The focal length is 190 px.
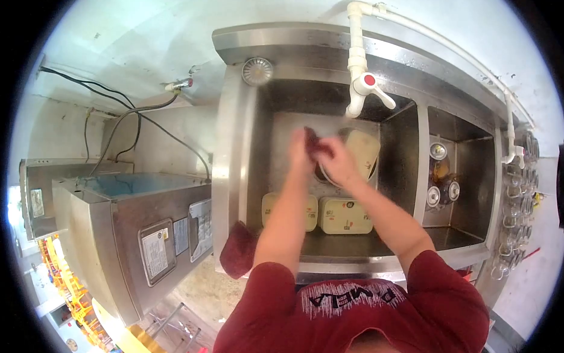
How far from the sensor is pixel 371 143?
0.593m

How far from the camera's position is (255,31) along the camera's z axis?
1.197 ft

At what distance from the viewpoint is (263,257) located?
1.105 feet

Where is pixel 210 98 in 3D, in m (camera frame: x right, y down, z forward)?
(-0.323, -0.353, 0.735)

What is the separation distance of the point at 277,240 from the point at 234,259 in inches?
6.33

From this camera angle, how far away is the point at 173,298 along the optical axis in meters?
1.248

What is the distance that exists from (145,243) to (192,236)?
0.615 feet

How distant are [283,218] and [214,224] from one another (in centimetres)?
19.2

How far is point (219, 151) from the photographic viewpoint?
43.2 centimetres

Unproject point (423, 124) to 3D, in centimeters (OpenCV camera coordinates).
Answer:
(39.5, -15.5, 39.5)

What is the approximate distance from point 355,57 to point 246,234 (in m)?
0.442

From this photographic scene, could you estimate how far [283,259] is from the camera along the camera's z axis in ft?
1.116

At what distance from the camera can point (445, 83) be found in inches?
11.68

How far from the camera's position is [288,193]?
0.393 metres

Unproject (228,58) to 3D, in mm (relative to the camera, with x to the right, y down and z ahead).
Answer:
(-141, -307, 395)

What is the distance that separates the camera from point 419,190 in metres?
0.399
